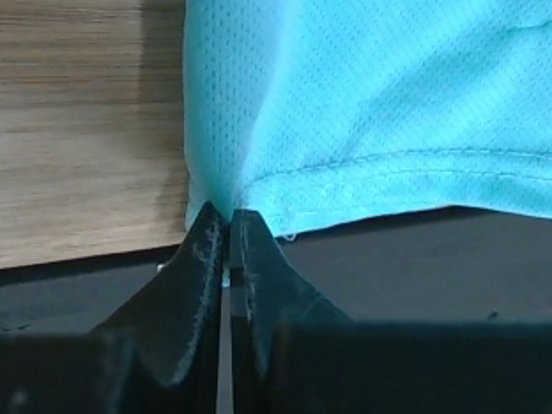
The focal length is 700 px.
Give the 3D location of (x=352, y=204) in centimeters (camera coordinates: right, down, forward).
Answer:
(1.9, -0.1, 17.2)

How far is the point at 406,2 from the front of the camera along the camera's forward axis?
0.458 ft

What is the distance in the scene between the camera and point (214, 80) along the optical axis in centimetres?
12.8

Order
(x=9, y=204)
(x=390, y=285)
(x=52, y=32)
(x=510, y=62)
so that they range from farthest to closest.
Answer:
(x=390, y=285) > (x=510, y=62) > (x=9, y=204) > (x=52, y=32)

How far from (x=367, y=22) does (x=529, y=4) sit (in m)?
0.044

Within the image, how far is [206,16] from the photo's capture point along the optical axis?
0.119 meters

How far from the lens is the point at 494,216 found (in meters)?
0.226

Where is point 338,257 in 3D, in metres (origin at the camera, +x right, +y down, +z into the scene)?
(0.018, 0.014, 0.201)

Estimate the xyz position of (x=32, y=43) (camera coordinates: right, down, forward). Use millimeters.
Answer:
(-40, -27, 111)

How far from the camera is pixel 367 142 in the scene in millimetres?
162

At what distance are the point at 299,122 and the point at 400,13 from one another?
31 mm

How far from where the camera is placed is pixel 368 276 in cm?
21.6

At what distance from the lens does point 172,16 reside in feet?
0.392

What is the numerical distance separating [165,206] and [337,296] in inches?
3.09

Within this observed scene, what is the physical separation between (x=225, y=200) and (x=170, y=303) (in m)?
0.057

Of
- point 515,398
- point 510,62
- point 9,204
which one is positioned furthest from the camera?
point 510,62

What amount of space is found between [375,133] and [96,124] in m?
0.065

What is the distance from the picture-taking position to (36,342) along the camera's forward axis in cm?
3.4

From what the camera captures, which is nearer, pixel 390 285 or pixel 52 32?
pixel 52 32

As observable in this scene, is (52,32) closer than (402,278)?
Yes

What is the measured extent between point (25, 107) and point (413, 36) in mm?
81

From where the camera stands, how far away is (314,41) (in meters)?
0.135
